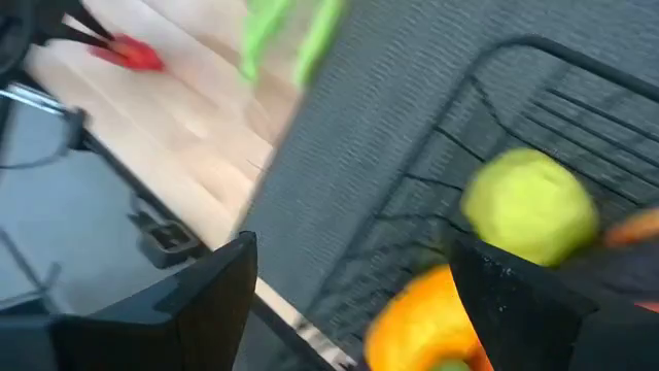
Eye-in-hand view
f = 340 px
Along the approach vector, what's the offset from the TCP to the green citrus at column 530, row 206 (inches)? 3.3 in along the approach axis.
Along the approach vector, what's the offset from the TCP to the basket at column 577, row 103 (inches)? 5.9 in along the approach axis.
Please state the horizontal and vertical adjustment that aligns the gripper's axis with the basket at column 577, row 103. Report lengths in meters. Go 0.171 m right and 0.028 m up.
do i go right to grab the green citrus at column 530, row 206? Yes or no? Yes
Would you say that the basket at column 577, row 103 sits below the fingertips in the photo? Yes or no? No.
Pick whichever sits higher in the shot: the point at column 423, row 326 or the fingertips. In the shot, the fingertips appear higher than the point at column 423, row 326.
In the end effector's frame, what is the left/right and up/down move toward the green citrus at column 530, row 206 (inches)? Move 4.3 in right and 0.9 in down.
